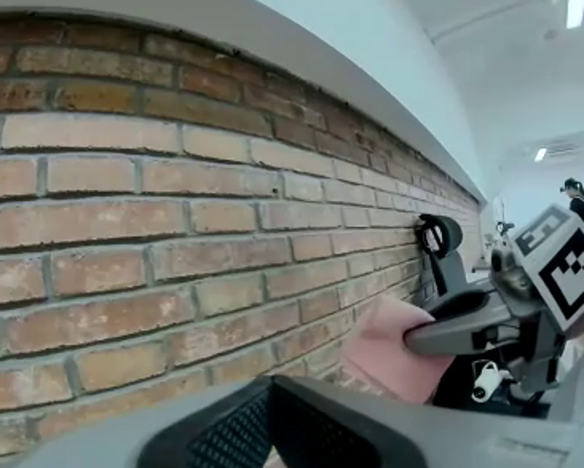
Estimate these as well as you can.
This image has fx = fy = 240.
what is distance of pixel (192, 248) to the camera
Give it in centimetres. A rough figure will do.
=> Approximately 31 centimetres
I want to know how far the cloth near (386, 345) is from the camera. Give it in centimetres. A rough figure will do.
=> Approximately 23 centimetres
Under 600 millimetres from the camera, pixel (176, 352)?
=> Yes
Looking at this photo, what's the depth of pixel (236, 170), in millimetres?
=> Approximately 381 millimetres
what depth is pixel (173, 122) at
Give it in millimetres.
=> Approximately 316 millimetres
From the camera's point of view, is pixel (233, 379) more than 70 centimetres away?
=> No
